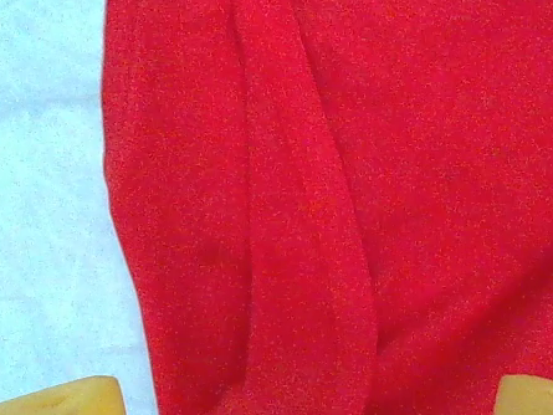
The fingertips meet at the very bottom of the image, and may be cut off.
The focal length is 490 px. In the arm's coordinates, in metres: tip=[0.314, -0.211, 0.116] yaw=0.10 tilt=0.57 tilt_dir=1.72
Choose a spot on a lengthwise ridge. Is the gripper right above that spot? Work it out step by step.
Lengthwise ridge: pixel (312, 291)
Where the gripper would land: (314, 338)
Gap right in the image ≈ 0.000 m
Gap up in the image ≈ 0.018 m
Image right, in the arm's axes = (cos(yaw), sin(yaw)) = (cos(0.10), sin(0.10)) = (0.995, 0.100)
Image up, in the arm's axes = (-sin(yaw), cos(yaw)) = (-0.100, 0.995)
Move = gap right × image right + gap up × image up = 0.000 × (0.995, 0.100) + 0.018 × (-0.100, 0.995) = (-0.002, 0.018) m
New position = tip + move = (0.314, -0.211) + (-0.002, 0.018) = (0.312, -0.193) m
Distance to move = √((-0.002)² + 0.018²) = 0.018 m
Lined up (within 0.02 m)? 0.018 < 0.02, so yes
